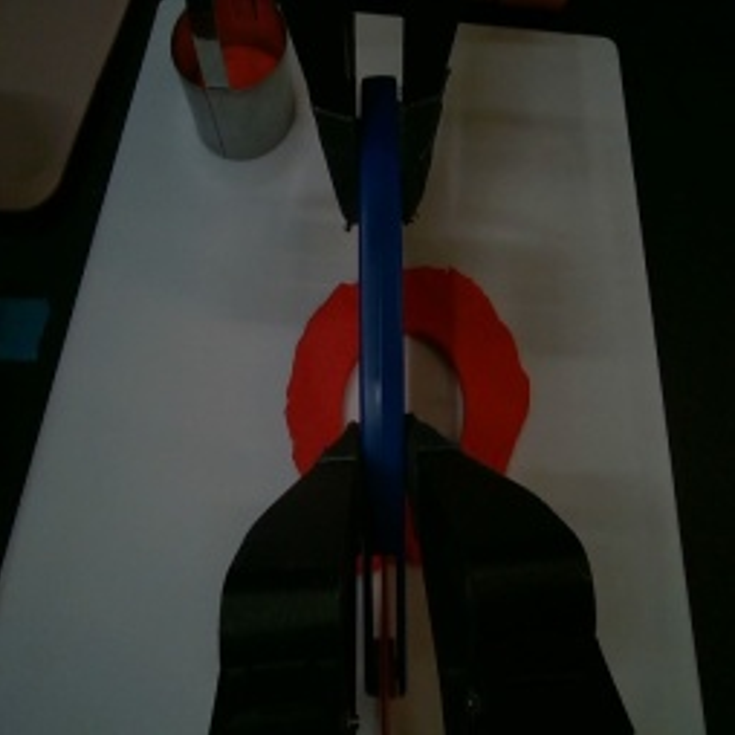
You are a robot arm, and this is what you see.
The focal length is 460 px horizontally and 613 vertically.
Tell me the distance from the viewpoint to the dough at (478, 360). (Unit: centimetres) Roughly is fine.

20 centimetres

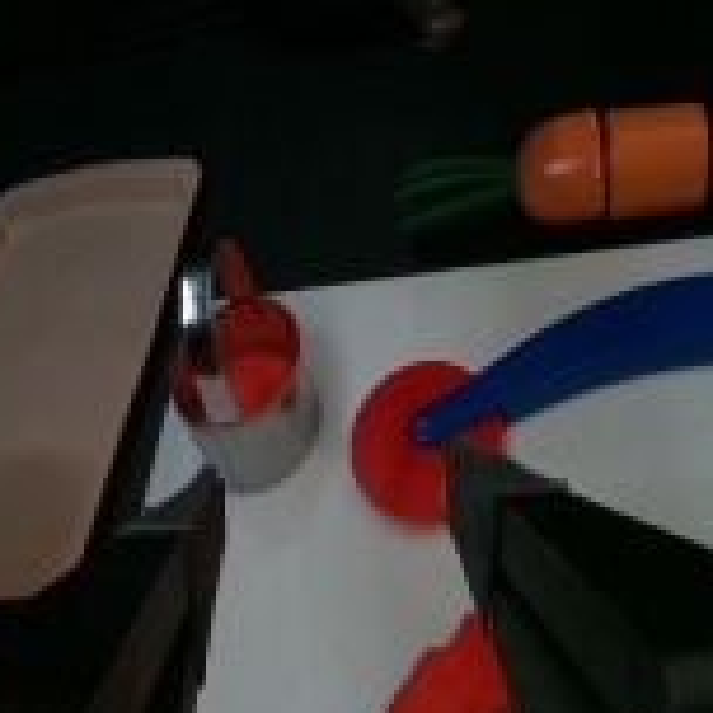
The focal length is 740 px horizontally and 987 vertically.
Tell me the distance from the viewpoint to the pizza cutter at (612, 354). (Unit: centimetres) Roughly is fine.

29 centimetres

